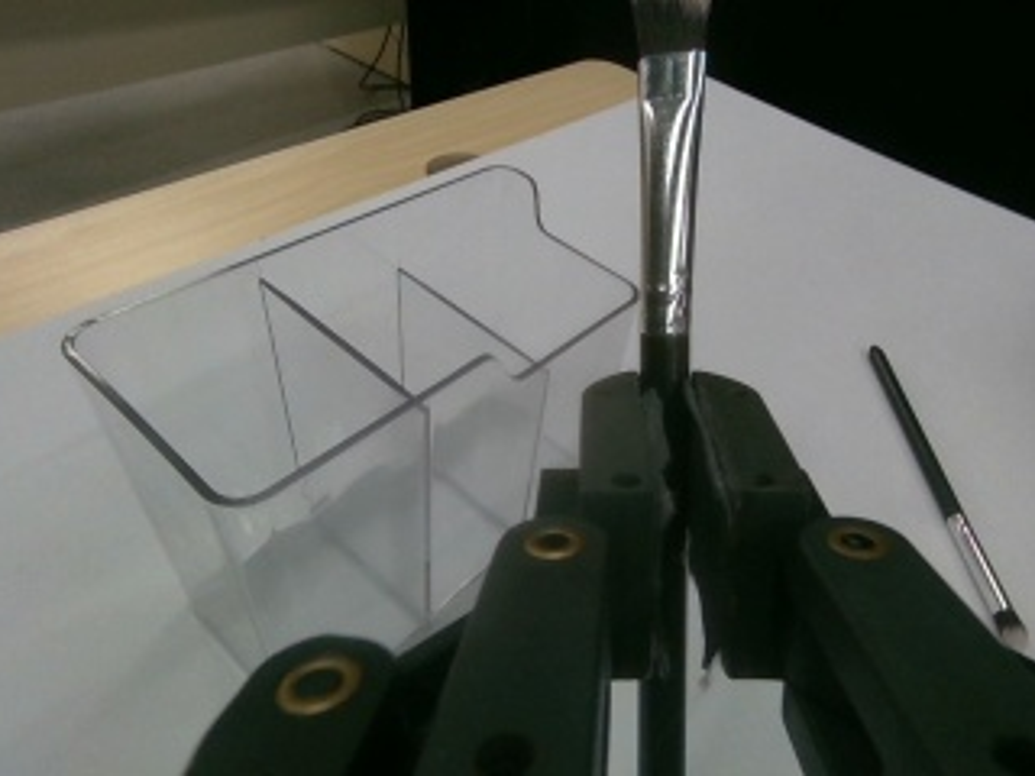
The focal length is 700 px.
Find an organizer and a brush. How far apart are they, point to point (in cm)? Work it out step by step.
Organizer: at (334, 392), depth: about 16.6 cm
Brush: at (991, 593), depth: about 25.3 cm
Gap across the image: about 21.8 cm
Depth gap = 25.3 - 16.6 = 8.7 cm
Total distance = sqrt(gap across the image^2 + depth gap^2) = sqrt(21.8^2 + 8.7^2) = 23.5 cm
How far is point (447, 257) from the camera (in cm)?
21.5
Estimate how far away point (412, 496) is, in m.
0.158
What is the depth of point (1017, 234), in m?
0.466
